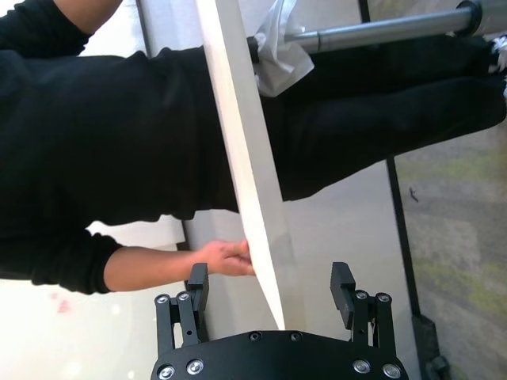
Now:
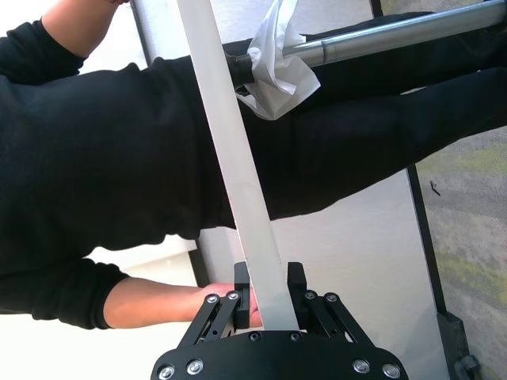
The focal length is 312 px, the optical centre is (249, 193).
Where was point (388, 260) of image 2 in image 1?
[368, 262]
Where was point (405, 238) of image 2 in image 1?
[385, 242]
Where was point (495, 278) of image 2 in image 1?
[465, 279]
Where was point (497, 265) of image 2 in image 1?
[467, 267]
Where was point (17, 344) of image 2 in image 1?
out of view
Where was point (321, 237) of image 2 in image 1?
[305, 237]
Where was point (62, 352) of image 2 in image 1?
[41, 339]
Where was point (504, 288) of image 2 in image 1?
[472, 289]
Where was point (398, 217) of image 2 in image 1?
[378, 221]
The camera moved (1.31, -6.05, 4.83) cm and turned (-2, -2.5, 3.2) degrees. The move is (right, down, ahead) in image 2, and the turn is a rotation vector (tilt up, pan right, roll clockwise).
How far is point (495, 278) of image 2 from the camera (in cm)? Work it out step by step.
Same point in image 1: (465, 279)
Lens distortion: small
Corrected for the turn = (465, 279) rotated by (2, 2.5, -3.2) degrees = (488, 257)
Parallax in y = 257 − 278 = -21 px
Pixels from centre = 257 − 193 = 64 px
Depth = (focal length × move down − pixels from centre × move ahead) ÷ parallax = (312 × (-6.05) − 64 × 4.83) ÷ (-21) = (-1887.6 − 309.12) ÷ (-21) = -2196.72 ÷ (-21) = 104.6 cm
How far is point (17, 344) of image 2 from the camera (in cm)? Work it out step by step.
Same point in image 1: out of view, so can't triangulate
Estimated depth ≈ 124.9 cm
